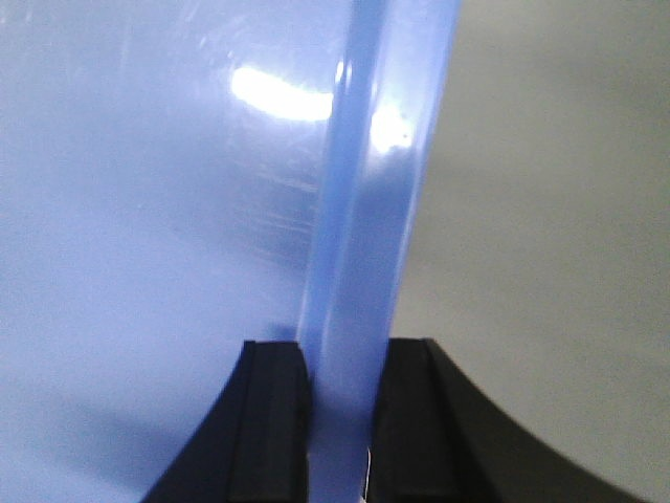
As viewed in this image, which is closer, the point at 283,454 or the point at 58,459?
the point at 283,454

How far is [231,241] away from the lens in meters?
0.160

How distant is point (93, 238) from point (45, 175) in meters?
0.024

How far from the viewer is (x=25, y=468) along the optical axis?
0.593 feet

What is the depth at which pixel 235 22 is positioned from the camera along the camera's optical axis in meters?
0.147

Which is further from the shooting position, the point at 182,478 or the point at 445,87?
the point at 445,87

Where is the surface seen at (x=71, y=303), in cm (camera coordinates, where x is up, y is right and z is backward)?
(-2.2, -8.3, -16.5)

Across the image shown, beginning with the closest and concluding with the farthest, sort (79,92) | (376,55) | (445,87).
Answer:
(376,55), (79,92), (445,87)

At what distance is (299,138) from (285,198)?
0.73 inches

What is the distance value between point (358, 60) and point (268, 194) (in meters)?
0.047

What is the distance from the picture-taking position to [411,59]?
10.1 cm

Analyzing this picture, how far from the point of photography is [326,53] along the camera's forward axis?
0.144 m

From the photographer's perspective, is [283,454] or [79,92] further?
[79,92]

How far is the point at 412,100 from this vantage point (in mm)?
103

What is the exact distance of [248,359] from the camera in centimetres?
10.1

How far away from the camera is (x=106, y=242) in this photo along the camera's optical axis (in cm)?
16.2

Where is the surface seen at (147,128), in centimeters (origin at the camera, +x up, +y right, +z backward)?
(3.2, -5.6, -15.6)

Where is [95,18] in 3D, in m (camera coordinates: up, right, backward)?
(0.063, -0.069, -0.152)

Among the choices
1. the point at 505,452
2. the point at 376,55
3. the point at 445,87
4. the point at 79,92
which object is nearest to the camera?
the point at 505,452

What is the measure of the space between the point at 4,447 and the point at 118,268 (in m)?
0.074

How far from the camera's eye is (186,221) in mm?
160

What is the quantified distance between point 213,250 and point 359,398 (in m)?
0.079

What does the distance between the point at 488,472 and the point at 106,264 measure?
0.446 ft
